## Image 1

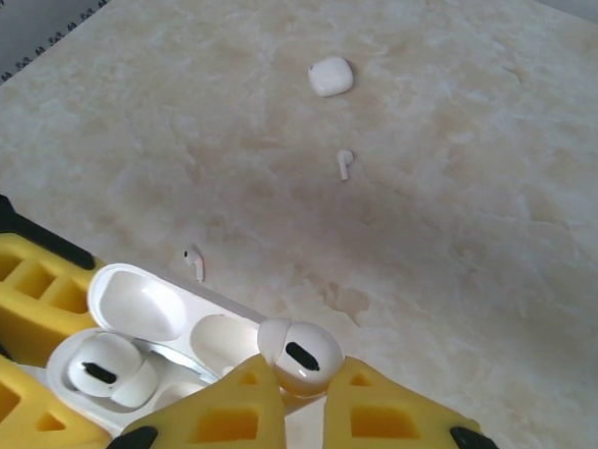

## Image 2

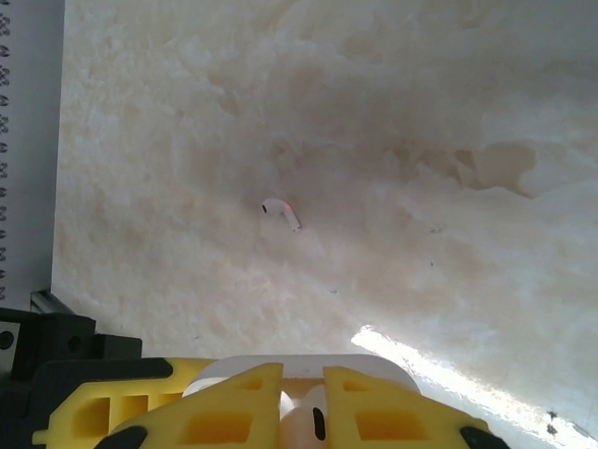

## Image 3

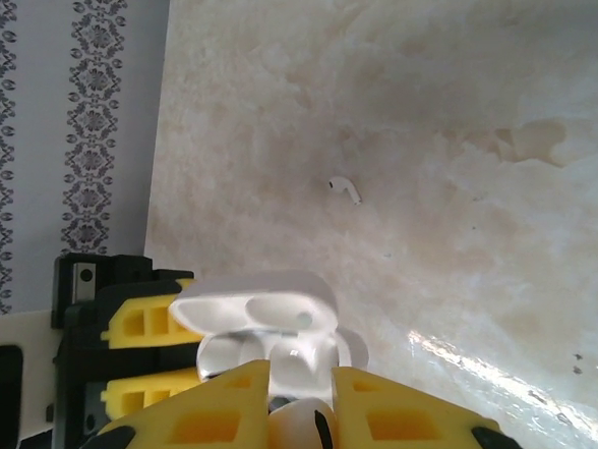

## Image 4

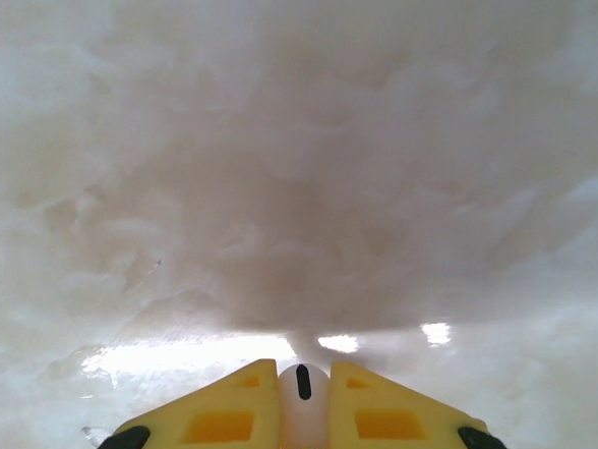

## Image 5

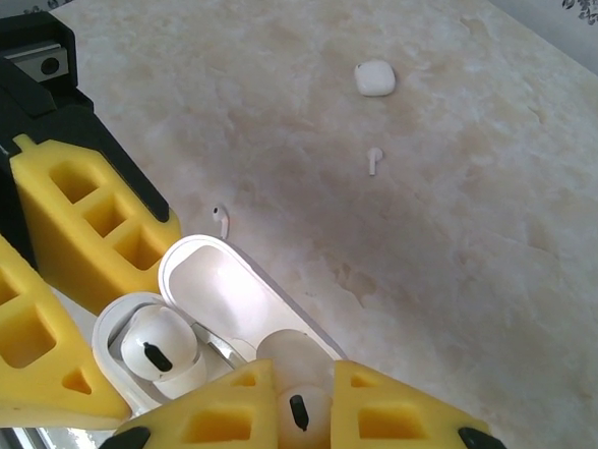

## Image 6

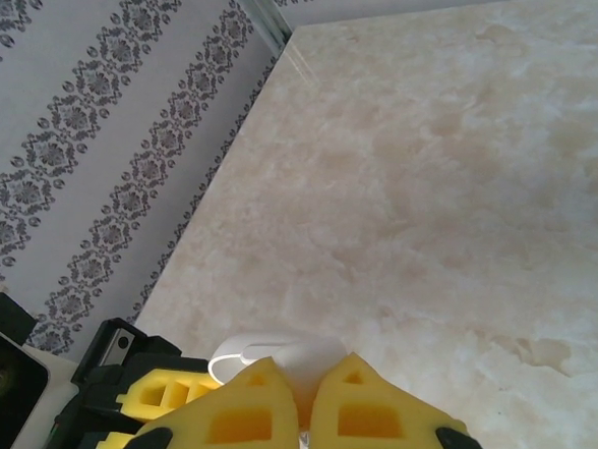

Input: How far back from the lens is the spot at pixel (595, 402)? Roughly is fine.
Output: 30 centimeters.
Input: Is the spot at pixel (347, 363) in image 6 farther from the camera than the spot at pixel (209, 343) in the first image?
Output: No.
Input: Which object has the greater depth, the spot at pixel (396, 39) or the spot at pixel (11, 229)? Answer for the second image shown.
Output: The spot at pixel (11, 229).
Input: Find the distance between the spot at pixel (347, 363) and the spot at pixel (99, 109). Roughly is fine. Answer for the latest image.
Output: 61 centimeters.
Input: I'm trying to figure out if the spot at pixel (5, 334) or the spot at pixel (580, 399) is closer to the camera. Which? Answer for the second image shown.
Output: The spot at pixel (5, 334).
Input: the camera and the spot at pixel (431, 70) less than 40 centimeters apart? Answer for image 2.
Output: Yes.
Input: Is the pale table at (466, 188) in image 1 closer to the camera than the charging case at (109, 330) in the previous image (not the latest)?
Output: No.
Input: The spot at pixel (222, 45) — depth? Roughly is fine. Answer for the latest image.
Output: 72 centimeters.
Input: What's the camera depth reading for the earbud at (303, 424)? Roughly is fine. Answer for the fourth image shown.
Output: 8 centimeters.
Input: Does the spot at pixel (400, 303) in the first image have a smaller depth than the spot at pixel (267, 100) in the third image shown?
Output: Yes.
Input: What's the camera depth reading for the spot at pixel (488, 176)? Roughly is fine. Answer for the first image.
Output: 38 centimeters.
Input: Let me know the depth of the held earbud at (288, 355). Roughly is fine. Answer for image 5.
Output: 9 centimeters.
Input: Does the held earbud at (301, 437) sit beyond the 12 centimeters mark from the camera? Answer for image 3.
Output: No.
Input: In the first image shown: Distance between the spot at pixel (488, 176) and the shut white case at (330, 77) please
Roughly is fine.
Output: 19 centimeters.
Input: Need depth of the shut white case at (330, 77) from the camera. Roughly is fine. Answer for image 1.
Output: 43 centimeters.
